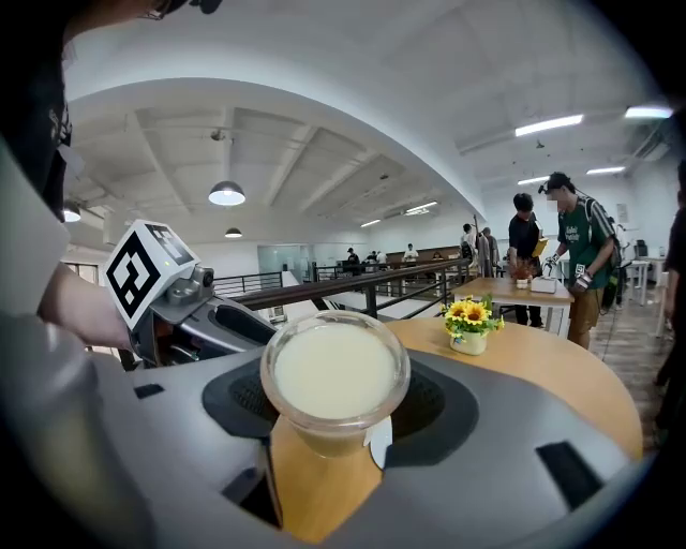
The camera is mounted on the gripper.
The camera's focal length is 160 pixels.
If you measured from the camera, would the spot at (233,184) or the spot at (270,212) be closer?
The spot at (233,184)

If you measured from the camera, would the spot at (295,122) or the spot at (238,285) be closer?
The spot at (295,122)

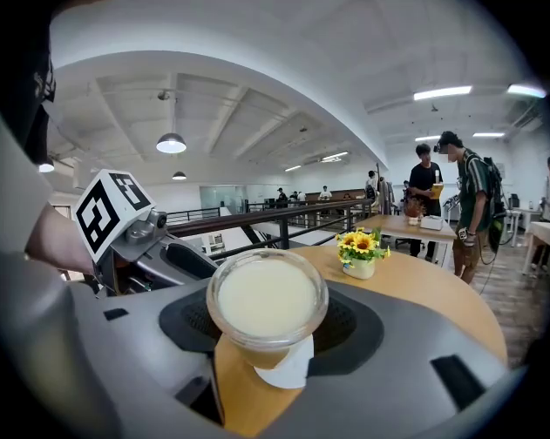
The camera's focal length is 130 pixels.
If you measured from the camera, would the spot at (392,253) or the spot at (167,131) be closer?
The spot at (392,253)

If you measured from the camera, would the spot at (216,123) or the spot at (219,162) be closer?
The spot at (216,123)

